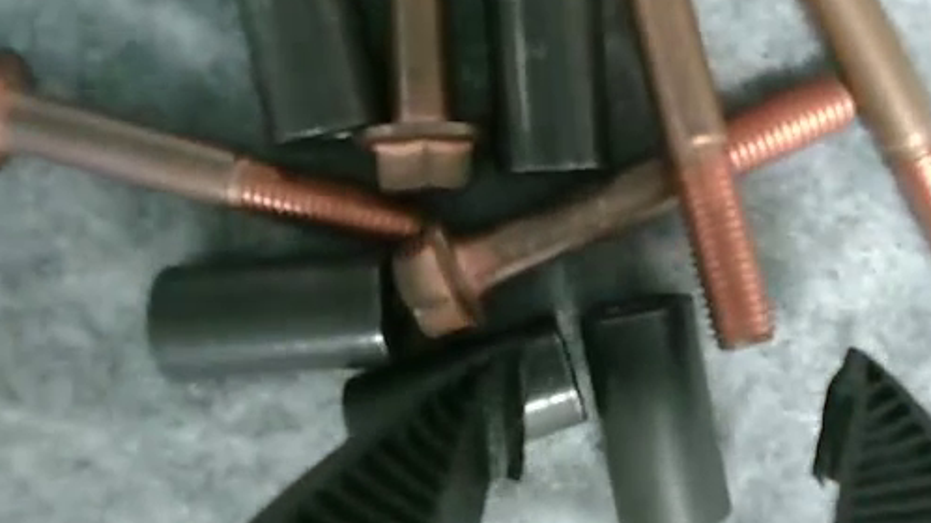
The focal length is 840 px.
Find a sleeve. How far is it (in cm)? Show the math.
Pixel: (653, 445)
Edges: (600, 429), (710, 408)
Span in the image = √((710 − 600)² + (429 − 408)²) = 112 px
True span ≈ 1.7 cm
Distance = focal length × true span ÷ span in the image = 840 × 1.7 ÷ 112 = 12.8 cm
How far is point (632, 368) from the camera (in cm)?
12.3
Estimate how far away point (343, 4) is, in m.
0.118
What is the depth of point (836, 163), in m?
0.133
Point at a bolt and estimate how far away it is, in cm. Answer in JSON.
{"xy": [677, 99], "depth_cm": 11.8}
